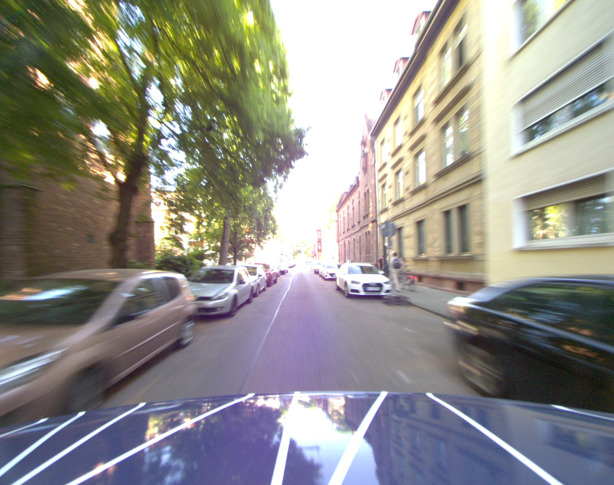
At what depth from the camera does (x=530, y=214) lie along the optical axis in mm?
7349

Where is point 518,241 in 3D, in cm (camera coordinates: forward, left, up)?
(750, -594, 1)

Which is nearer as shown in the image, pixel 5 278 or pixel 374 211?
pixel 5 278

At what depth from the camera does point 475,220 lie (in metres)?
9.27

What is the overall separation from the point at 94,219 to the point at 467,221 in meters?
20.9

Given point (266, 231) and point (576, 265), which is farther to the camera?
point (266, 231)

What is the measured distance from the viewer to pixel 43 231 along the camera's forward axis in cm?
1300

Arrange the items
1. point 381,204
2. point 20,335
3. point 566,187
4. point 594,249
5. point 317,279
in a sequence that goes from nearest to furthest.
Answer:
point 20,335, point 594,249, point 566,187, point 381,204, point 317,279

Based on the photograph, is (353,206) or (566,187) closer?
(566,187)

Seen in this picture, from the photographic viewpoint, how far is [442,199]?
37.5ft

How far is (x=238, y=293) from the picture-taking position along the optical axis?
7923 millimetres

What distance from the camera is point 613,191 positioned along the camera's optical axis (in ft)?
18.0

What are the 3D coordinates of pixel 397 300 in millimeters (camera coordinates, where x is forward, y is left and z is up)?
(8787, -3097, -2011)

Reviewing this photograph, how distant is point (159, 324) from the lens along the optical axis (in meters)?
3.72

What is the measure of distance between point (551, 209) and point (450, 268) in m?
4.48

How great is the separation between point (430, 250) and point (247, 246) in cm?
2401

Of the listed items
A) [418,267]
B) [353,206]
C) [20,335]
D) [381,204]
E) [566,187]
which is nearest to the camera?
[20,335]

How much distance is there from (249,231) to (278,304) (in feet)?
65.2

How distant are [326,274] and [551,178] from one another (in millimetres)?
15332

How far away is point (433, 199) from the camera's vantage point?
473 inches

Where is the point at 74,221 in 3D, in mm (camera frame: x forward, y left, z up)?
(14903, 13793, 1247)

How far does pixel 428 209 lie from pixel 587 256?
7.51 meters

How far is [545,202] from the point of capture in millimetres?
6926
